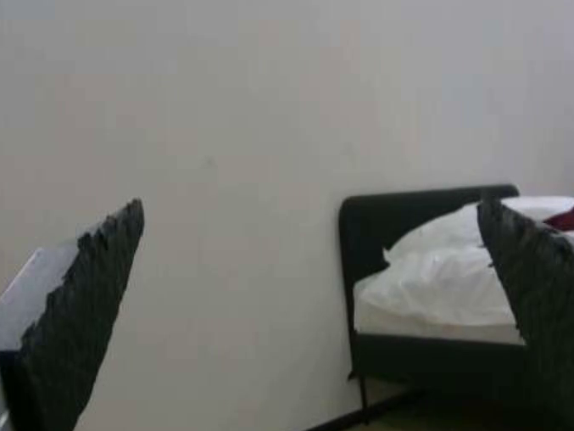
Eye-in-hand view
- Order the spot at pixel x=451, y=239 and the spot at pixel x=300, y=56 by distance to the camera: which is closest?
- The spot at pixel x=451, y=239.
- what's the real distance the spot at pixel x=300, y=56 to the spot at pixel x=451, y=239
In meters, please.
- 0.93 m.
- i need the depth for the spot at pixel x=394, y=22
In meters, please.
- 2.26 m.
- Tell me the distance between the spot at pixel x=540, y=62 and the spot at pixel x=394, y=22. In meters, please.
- 1.25 m.
